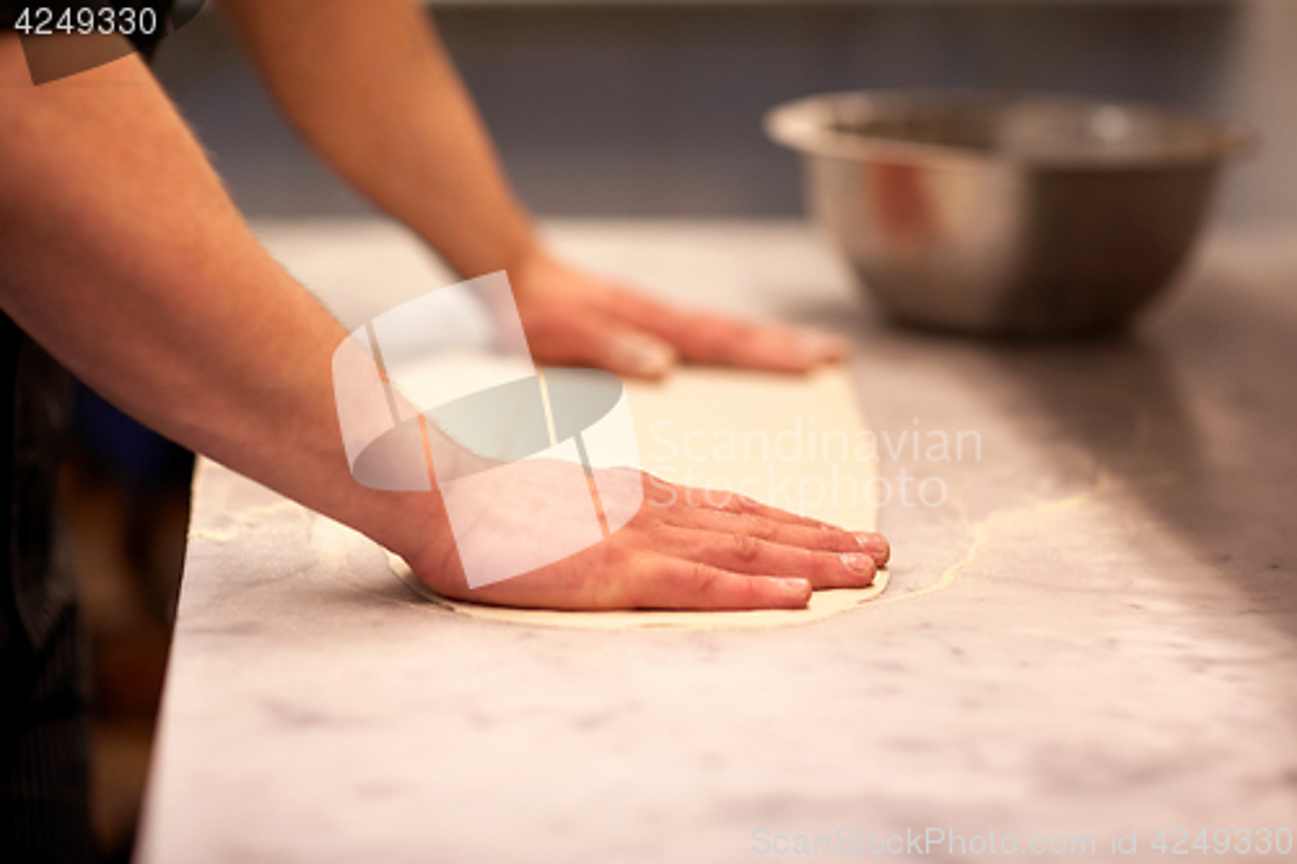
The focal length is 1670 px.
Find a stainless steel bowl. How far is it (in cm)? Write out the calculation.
Location: (1005, 203)
Endpoints: (808, 188), (1202, 219)
Apparent size = sqrt((1202 - 808)^2 + (219 - 188)^2) = 395 px
Physical size ≈ 20.6 cm
Distance = focal length * physical size / apparent size = 1670 * 20.6 / 395 = 87.1 cm
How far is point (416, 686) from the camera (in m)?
0.575
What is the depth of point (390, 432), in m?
0.622
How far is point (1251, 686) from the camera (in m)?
0.582
